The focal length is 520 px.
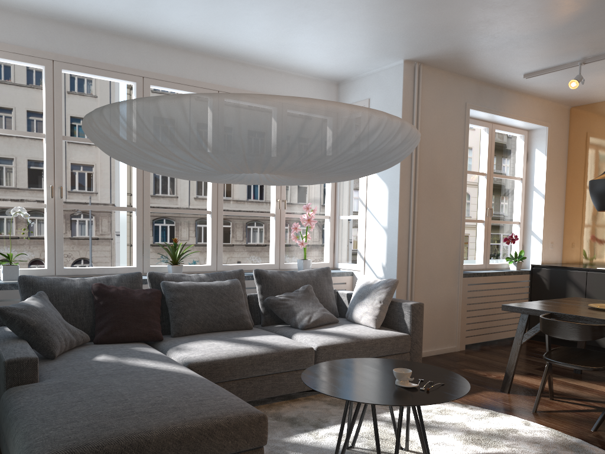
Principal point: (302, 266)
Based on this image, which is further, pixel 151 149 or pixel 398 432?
pixel 398 432

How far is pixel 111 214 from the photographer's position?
5453 centimetres

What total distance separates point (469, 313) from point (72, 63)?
437 centimetres

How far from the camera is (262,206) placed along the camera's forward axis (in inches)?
2119

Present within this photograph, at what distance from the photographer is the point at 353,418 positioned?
2573 millimetres

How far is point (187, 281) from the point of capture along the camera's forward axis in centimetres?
407

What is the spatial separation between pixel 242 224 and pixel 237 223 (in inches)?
19.6

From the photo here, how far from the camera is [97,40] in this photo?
13.6 feet

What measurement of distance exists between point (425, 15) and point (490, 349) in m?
3.44

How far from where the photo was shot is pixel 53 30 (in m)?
3.97

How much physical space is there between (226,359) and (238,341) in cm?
33

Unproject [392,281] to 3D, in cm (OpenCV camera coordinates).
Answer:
(75, 13, 436)

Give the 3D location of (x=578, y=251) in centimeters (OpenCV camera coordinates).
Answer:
(334, -18, 632)

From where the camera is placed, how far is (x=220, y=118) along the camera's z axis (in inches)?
66.8

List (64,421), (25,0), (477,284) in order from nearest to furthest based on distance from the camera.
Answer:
(64,421) → (25,0) → (477,284)

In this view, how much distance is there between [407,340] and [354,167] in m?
2.37

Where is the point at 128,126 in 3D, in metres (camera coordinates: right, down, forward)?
(-0.61, -0.49, 1.83)

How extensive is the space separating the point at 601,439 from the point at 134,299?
3.13 metres

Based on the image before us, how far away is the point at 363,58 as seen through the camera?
473cm

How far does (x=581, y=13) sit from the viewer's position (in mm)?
3687

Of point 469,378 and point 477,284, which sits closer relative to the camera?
point 469,378

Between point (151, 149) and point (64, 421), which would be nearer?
point (151, 149)

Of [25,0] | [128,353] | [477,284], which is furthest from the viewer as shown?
[477,284]
